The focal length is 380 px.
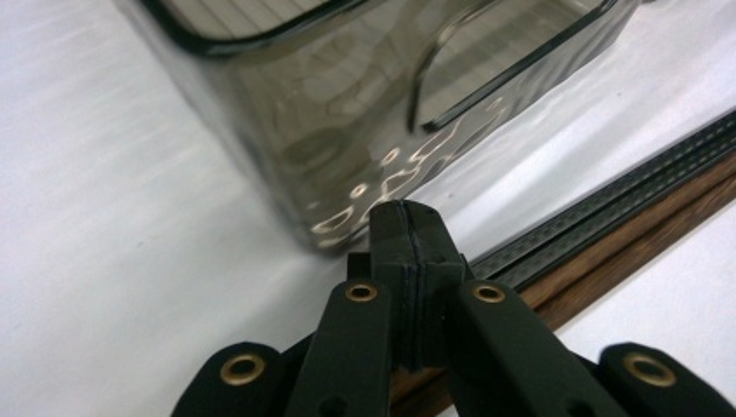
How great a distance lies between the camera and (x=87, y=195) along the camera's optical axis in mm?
130

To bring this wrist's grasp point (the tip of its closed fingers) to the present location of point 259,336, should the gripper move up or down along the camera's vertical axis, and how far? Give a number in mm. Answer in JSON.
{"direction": "down", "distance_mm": 29}

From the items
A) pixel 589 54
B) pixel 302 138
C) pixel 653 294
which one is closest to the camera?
pixel 302 138

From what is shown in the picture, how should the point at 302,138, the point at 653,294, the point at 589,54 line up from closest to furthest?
the point at 302,138
the point at 653,294
the point at 589,54

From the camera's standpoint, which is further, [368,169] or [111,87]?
[111,87]

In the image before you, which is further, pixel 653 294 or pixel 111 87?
pixel 111 87

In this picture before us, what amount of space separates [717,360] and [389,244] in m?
0.098

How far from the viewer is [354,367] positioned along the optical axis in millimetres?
53

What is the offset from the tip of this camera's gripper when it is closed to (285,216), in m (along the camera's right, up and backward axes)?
(-0.037, 0.005, -0.011)

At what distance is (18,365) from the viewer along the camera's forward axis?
0.353ft

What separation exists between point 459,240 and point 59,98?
163 millimetres

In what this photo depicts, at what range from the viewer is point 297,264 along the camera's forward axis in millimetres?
117

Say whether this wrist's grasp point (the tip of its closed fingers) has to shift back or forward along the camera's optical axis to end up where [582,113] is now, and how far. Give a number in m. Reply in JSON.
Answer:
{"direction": "forward", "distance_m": 0.024}

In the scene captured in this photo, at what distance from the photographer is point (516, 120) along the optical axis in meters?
0.137

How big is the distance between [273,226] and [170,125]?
6.0 cm

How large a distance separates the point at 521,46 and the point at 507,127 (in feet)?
0.131

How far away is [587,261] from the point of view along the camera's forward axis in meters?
0.096

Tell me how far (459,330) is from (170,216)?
10.2 centimetres

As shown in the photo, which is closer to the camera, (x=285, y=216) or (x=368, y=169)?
(x=368, y=169)

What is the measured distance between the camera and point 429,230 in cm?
8.6

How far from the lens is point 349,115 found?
0.216ft

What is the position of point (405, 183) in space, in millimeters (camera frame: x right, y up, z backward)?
(10, 7, -104)

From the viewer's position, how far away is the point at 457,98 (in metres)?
0.140

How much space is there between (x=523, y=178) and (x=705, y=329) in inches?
2.56

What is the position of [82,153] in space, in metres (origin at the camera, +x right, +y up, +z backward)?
(-0.105, 0.020, -0.137)

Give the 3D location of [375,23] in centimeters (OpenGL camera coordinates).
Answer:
(0.1, 2.6, -5.3)

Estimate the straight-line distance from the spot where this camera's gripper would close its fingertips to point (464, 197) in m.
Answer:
0.028
